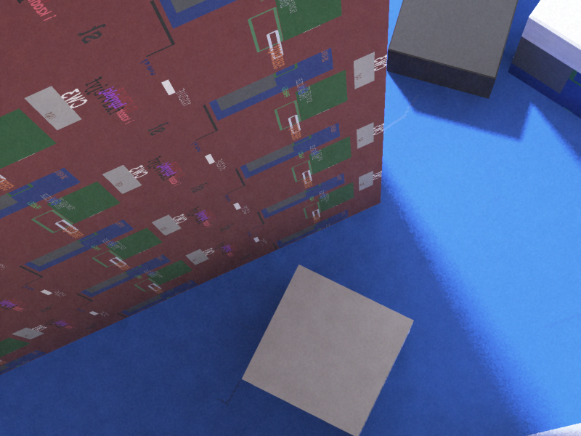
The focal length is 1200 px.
how far away is the cube at pixel (328, 350) from the camera in this shot
A rough figure will do. Tell me briefly.
Relative to the camera, the cube at pixel (328, 350) sits at a depth of 34 centimetres.
how far away is the point at (205, 314) from the camera in this shot
A rough figure will do. Tell me briefly.
Relative to the camera, the point at (205, 314) sits at a depth of 39 centimetres.
how far away is the point at (525, 402) from the camera in this shot
A rough figure will do. Tell me briefly.
Relative to the camera, the point at (525, 402) sits at a depth of 38 centimetres.
how far away is the point at (322, 316) from the camera in this shot
A rough figure will do. Tell me briefly.
Relative to the camera, the point at (322, 316) sits at a depth of 35 centimetres.
